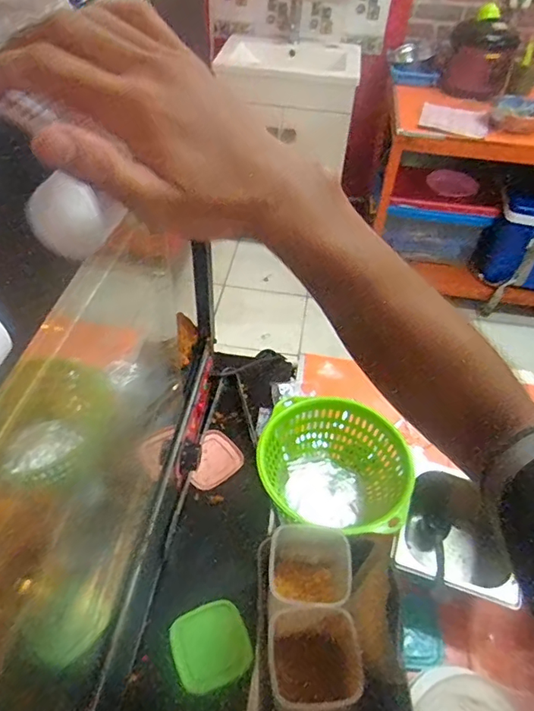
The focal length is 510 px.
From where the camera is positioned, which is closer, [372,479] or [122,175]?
[122,175]

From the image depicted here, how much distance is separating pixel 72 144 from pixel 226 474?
0.678 m

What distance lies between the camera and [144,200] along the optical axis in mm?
236

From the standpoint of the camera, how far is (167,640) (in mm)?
665

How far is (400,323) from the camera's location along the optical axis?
30.8 centimetres

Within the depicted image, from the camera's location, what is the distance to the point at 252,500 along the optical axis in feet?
2.672

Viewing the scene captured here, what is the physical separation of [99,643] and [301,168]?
52.6cm

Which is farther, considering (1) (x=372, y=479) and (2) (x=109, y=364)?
(2) (x=109, y=364)

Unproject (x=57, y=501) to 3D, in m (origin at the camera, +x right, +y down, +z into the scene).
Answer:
(-0.265, 0.184, 0.647)

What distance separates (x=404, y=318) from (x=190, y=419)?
55.3 centimetres

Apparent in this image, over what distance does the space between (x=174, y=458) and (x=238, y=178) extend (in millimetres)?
568

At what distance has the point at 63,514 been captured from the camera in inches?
25.40

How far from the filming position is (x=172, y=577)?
72.6 centimetres

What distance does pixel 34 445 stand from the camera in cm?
89.1

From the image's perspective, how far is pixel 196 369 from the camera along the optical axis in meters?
0.851

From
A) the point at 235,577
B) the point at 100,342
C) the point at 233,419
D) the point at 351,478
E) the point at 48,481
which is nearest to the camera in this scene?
the point at 48,481

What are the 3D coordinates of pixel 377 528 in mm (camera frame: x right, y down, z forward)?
(143, 224, 664)

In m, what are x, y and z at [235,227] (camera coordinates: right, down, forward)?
(-0.017, -0.068, 0.273)

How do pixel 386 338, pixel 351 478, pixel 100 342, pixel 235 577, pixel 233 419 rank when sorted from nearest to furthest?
pixel 386 338, pixel 235 577, pixel 351 478, pixel 233 419, pixel 100 342

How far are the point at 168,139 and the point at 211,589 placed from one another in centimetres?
66.2

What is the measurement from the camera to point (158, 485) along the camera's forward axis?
67.0cm

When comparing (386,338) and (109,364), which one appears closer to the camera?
(386,338)
